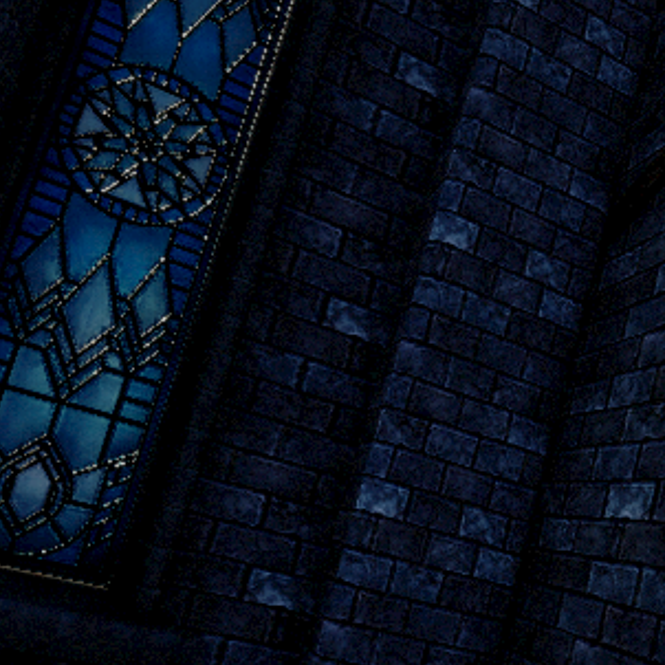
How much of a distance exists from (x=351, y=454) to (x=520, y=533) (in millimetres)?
1025

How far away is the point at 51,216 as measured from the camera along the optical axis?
13.3 ft

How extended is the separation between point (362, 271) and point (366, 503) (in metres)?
1.30

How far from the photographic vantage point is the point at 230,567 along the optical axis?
356cm

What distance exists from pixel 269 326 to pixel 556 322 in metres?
1.58

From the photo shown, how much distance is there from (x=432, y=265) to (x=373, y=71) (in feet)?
3.99

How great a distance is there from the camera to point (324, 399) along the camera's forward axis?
3.85 m

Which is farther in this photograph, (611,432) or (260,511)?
(260,511)

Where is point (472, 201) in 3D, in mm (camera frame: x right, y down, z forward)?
(782, -685, 3962)

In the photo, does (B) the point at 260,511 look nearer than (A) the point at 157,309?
Yes

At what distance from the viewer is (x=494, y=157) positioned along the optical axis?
4.05 metres

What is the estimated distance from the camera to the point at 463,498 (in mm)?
3591

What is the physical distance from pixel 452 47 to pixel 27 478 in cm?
337

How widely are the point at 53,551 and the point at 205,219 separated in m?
1.95

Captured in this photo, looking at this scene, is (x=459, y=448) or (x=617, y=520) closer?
(x=617, y=520)

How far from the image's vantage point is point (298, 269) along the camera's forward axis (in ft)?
13.0

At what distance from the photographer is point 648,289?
141 inches

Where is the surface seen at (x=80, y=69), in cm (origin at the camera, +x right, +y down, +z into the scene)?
(-128, -132, 427)

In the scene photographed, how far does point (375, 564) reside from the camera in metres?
3.42

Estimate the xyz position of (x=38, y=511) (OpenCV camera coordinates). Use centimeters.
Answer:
(-147, 94, 372)

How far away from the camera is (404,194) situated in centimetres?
420

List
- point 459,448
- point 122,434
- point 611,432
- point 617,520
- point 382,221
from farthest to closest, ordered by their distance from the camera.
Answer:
point 382,221 → point 122,434 → point 459,448 → point 611,432 → point 617,520

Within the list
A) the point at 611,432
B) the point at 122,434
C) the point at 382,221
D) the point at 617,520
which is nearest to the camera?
the point at 617,520
